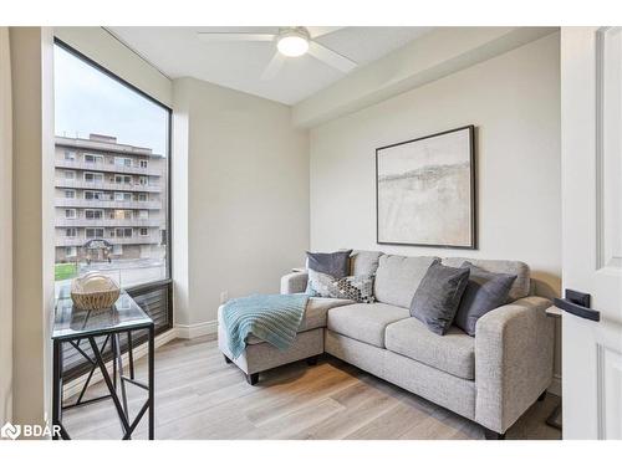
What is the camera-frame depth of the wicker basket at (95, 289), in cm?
156.5
